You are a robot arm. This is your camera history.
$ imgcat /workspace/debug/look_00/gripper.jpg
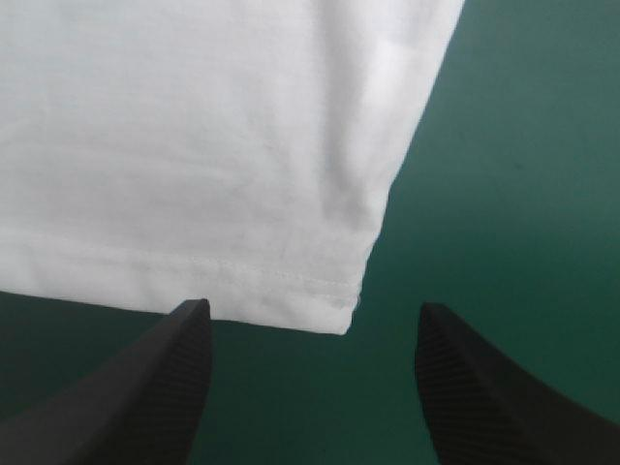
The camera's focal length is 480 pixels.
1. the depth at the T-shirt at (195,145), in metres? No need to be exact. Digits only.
0.15
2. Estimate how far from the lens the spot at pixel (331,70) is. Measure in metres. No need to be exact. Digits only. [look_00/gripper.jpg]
0.15
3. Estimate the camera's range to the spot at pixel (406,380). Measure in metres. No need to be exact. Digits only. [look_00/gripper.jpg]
0.20
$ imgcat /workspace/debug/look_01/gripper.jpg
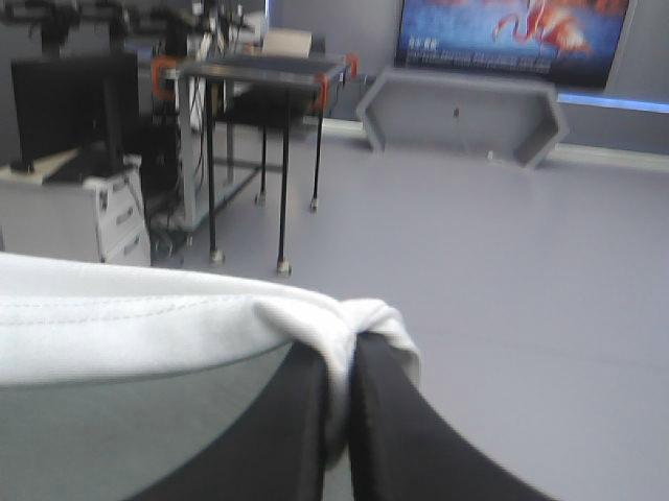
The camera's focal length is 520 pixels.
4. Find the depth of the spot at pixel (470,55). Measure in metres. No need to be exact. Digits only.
4.99
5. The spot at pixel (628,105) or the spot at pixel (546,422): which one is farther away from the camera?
spot at pixel (628,105)
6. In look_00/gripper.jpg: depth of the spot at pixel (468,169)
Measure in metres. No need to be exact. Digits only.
0.17
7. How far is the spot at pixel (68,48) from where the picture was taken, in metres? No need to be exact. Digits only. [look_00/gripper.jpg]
0.14
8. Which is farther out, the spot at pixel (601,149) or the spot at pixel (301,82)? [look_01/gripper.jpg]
spot at pixel (601,149)
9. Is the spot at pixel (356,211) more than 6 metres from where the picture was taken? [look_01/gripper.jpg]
no
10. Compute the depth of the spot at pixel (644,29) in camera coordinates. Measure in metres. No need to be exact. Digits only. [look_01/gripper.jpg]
4.71
